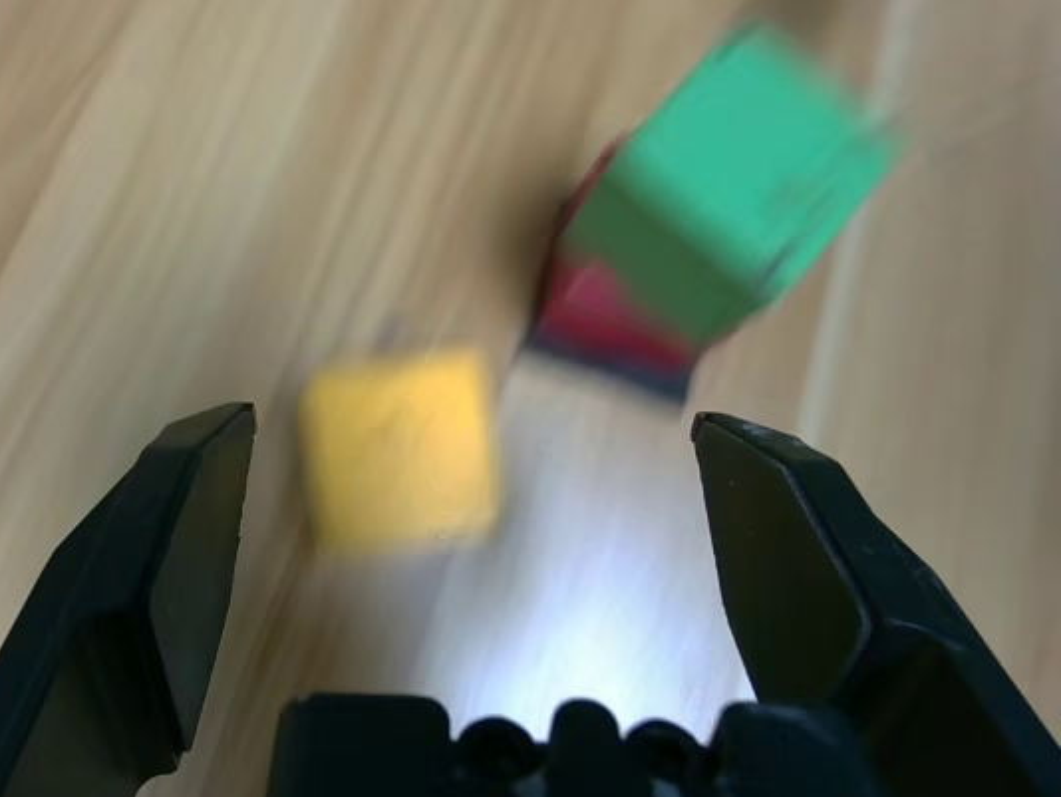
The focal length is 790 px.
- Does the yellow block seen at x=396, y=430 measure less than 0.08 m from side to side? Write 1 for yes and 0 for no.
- 1
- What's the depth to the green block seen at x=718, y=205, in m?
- around 0.136 m
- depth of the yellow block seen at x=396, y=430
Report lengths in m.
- around 0.167 m
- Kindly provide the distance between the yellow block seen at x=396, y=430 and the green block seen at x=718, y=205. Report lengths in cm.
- around 7.7 cm
